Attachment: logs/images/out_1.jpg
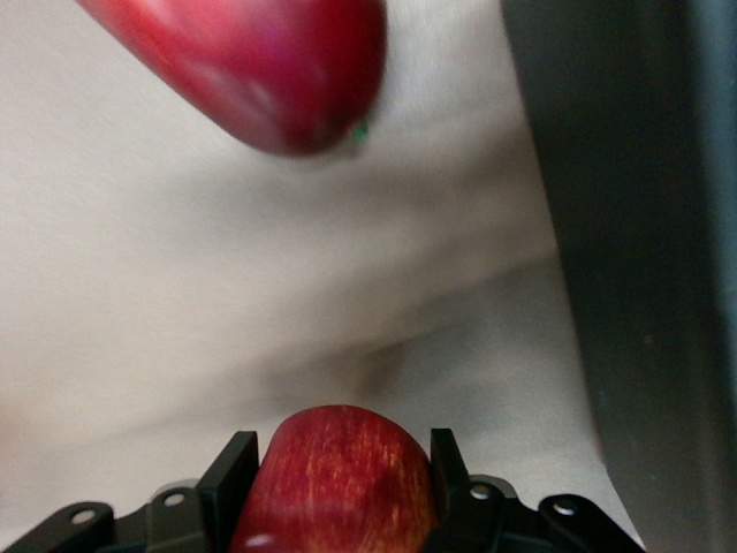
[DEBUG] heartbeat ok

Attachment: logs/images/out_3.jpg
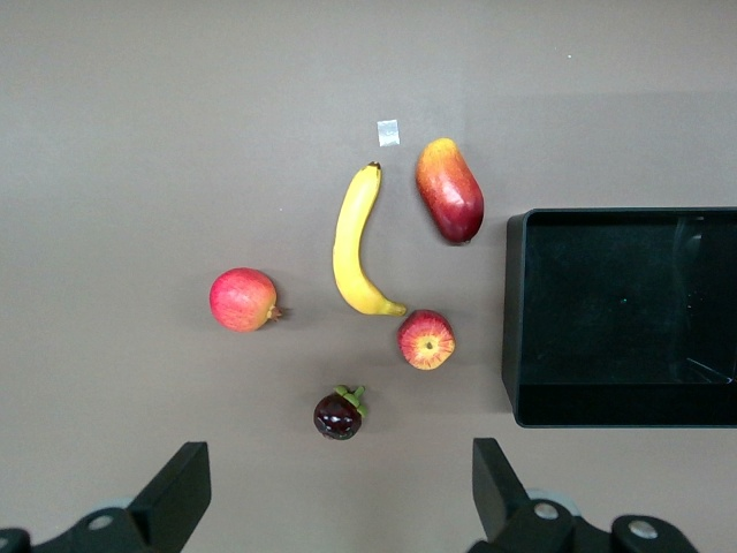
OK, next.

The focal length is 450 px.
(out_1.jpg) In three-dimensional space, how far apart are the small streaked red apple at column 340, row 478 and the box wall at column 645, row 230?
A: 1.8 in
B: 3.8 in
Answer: B
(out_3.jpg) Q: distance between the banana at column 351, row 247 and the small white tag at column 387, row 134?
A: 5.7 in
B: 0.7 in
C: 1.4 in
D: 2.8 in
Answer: A
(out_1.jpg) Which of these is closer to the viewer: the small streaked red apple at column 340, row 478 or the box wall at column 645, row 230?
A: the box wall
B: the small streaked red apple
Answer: A
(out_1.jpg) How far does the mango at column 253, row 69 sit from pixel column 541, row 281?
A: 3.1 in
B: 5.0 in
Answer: B
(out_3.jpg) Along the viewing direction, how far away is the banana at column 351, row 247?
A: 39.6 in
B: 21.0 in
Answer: B
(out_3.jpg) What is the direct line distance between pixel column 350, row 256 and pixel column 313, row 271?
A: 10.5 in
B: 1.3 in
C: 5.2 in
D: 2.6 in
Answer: D
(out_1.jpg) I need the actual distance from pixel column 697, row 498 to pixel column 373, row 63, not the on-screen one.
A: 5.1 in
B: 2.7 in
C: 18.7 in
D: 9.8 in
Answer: A
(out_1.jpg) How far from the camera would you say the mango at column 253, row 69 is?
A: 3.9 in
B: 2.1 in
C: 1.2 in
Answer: A
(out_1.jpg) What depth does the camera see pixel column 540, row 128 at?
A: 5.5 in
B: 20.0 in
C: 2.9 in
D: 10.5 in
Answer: A
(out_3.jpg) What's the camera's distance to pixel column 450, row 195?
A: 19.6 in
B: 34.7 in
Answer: A
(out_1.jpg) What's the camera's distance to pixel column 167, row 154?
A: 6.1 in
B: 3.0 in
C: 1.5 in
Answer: A
